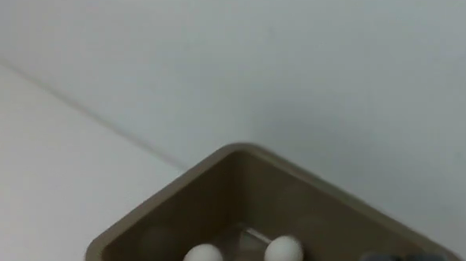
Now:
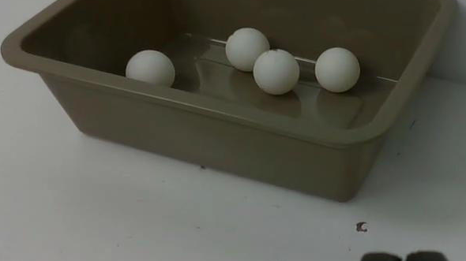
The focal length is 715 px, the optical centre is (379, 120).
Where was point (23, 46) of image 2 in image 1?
[103, 257]
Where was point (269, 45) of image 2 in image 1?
[303, 257]
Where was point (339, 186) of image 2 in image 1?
out of view
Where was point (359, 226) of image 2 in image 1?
out of view
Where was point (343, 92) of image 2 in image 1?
out of view
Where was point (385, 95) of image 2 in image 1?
out of view
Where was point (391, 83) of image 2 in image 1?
out of view
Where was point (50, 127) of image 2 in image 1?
out of view
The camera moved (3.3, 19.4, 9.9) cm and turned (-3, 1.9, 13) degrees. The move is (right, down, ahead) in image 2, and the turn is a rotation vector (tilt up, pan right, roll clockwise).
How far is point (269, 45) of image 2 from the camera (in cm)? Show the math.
In image 1: (303, 257)
Lens distortion: small
Without the rotation = (303, 257) rotated by (3, -1.9, -13) degrees = (308, 235)
Parallax in y = 235 - 45 = 190 px
Pixels from centre = 235 - 120 = 115 px
Depth = (focal length · move down - pixels from centre · move ahead) / parallax = (715 · 19.4 - 115 · 9.9) / 190 = (13871 - 1138.5) / 190 = 12732.5 / 190 = 67.0 cm
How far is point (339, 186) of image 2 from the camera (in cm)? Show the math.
In image 1: out of view, so can't triangulate
Depth ≈ 52.3 cm
